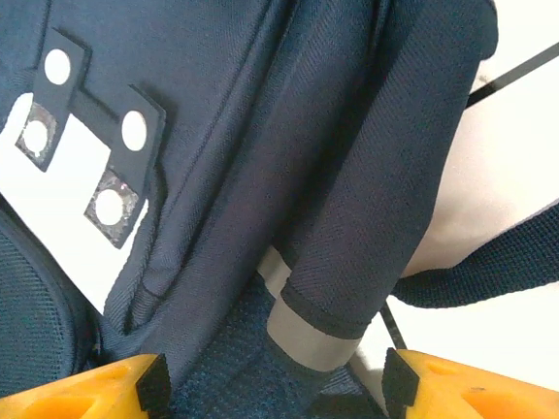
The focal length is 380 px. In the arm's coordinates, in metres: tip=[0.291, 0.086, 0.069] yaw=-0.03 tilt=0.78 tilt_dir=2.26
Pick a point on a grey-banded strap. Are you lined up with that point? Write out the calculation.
Grey-banded strap: at (315, 334)
Where the gripper would land if lowered vertically: (295, 363)
Gap right in the picture: about 0.007 m
Gap up in the picture: about 0.008 m
Picture right, in the arm's axes = (cos(yaw), sin(yaw)) = (cos(-0.03), sin(-0.03)) = (1.000, -0.030)
Picture up, in the arm's axes = (-sin(yaw), cos(yaw)) = (0.030, 1.000)
Move = gap right * picture right + gap up * picture up = 0.007 * (1.000, -0.030) + 0.008 * (0.030, 1.000) = (0.007, 0.008) m
Target = tip + move = (0.291, 0.086) + (0.007, 0.008) = (0.298, 0.094) m
Distance to move = sqrt(0.007^2 + 0.008^2) = 0.011 m
Lined up (within 0.02 m)? 0.011 < 0.02, so yes
